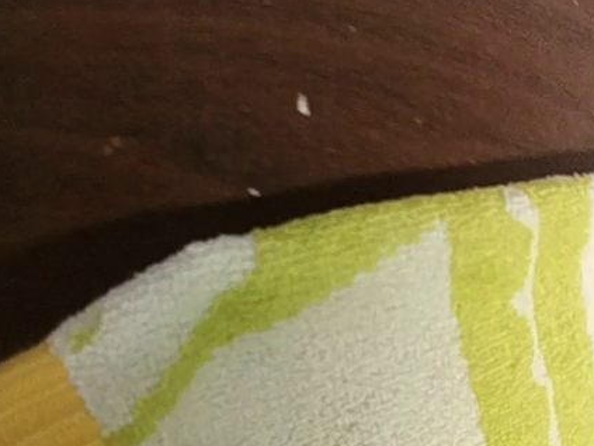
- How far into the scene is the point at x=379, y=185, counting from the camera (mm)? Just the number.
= 102
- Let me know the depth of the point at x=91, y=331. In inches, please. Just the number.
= 3.0
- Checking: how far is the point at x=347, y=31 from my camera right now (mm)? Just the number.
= 103
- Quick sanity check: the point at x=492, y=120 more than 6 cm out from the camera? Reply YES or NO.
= YES.
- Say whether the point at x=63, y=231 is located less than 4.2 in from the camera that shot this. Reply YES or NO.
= YES.
